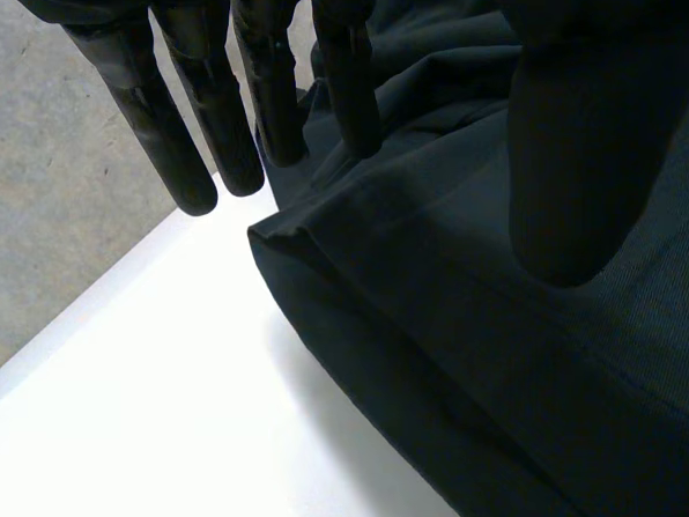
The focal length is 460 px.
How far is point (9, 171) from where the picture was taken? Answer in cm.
57.1 cm

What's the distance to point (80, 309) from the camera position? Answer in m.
0.576 m

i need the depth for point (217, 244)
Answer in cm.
43.4 cm

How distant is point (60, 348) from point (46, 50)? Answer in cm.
36.9 cm

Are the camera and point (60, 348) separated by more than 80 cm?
nope

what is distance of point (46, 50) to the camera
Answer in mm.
557 mm

